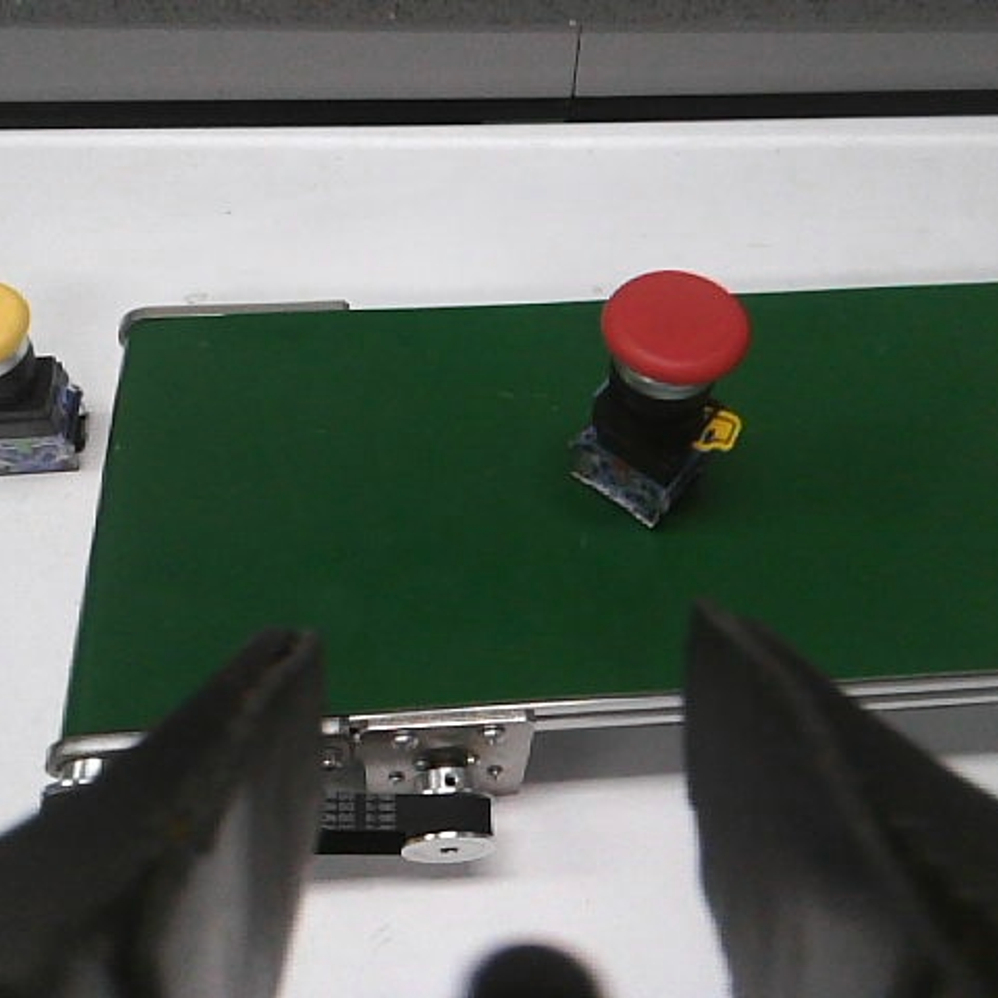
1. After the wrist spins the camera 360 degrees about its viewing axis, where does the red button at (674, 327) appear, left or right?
right
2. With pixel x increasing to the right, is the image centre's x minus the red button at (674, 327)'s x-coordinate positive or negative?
negative
